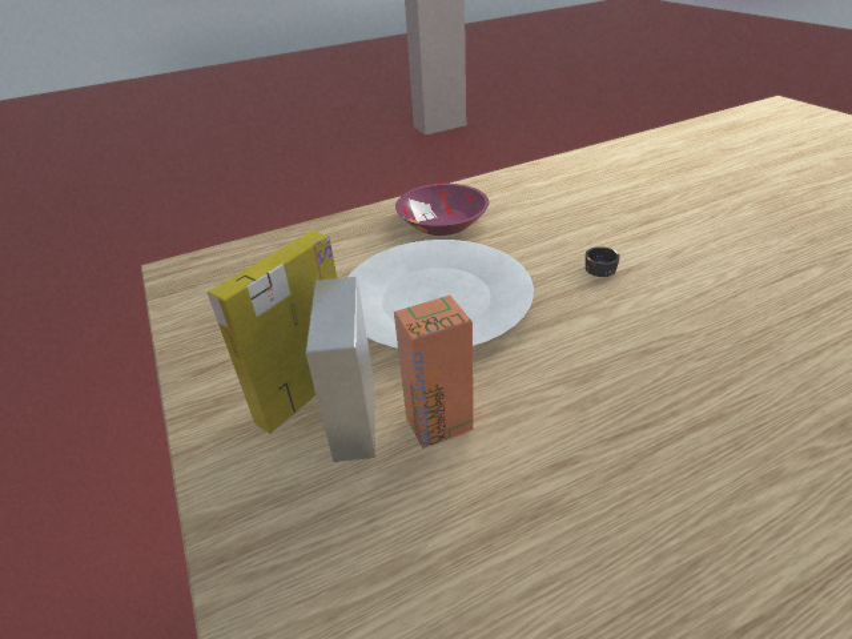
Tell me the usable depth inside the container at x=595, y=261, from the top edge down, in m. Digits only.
0.014
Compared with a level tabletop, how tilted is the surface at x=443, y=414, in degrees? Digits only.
90
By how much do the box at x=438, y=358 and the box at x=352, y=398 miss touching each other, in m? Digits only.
0.026
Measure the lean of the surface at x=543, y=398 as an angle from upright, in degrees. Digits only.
90
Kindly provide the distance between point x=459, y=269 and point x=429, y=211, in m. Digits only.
0.155
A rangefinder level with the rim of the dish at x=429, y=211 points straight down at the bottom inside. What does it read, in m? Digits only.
0.025
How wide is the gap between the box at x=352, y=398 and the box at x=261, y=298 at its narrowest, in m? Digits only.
0.008
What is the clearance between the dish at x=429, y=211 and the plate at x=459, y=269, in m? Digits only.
0.017
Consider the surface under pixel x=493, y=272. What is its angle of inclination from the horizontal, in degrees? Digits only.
18
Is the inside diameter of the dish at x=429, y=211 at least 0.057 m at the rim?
Yep.
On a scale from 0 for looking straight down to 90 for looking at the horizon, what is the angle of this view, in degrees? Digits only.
52
